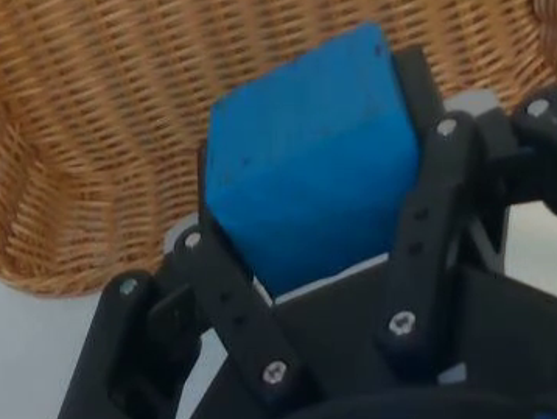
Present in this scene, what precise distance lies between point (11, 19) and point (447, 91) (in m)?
0.20

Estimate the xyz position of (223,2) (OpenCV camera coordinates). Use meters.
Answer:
(-0.024, -0.089, 0.416)

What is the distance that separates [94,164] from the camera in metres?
0.46

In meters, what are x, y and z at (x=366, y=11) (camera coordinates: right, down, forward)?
(0.037, -0.085, 0.418)

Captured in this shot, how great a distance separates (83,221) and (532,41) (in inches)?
8.79

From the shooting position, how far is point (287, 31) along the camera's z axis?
424 millimetres

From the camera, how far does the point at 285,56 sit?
0.43m

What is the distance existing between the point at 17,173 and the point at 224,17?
125mm

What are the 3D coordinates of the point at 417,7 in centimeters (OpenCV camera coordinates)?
(5.9, -8.6, 41.8)

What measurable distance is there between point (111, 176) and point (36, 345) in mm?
138

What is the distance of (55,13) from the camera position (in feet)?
1.37

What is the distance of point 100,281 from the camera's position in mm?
449

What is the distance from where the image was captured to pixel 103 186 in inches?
18.37

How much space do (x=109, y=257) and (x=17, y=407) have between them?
17.7cm

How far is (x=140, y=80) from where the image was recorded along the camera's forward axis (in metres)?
0.43

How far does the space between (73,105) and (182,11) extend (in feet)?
0.23

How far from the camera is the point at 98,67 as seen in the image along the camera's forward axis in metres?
0.43

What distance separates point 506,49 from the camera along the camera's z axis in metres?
0.43
